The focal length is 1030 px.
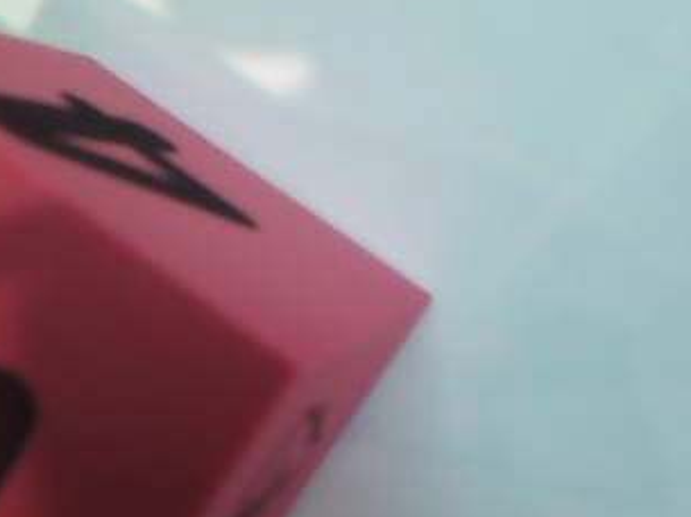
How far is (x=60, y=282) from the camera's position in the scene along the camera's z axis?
2.82 inches

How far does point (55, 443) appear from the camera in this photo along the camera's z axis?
7.2cm

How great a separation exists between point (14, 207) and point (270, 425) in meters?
0.024

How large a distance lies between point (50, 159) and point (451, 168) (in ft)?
0.159

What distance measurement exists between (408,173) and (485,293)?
0.051 feet

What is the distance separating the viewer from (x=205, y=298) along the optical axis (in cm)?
7.0

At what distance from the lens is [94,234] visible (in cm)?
7.1

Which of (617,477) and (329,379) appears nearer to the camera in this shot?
(329,379)

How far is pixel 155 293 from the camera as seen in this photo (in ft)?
0.230

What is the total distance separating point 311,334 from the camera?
0.248 feet

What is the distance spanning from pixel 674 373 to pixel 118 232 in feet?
0.207

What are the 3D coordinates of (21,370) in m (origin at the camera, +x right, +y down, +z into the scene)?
(-0.023, 0.008, 0.072)

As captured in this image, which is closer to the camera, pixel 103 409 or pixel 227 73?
pixel 103 409

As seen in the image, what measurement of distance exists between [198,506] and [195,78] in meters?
0.062

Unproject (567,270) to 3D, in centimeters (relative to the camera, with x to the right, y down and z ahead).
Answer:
(2.4, 0.1, 11.0)

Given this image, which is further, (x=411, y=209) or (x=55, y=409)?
(x=411, y=209)

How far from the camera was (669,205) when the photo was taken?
106 millimetres

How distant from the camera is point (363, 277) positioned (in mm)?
102

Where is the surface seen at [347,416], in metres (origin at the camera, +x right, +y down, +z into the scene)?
(0.000, 0.017, 0.109)

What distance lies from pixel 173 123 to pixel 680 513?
69 mm

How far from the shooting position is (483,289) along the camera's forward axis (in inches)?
4.41
